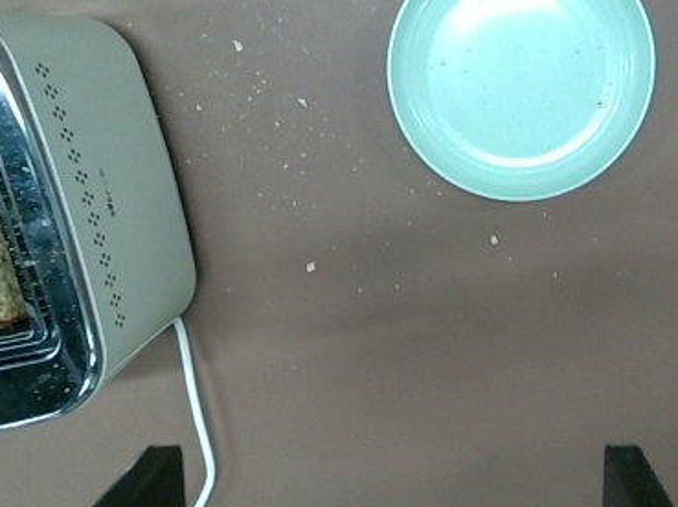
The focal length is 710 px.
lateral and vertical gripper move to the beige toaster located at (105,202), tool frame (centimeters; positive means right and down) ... -20.2, -3.0
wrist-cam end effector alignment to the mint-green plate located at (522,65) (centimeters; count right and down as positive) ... +7.2, -12.5
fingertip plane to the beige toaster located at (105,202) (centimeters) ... 28.6
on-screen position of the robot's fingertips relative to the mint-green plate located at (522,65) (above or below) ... below
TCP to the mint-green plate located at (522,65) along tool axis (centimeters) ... 39.3
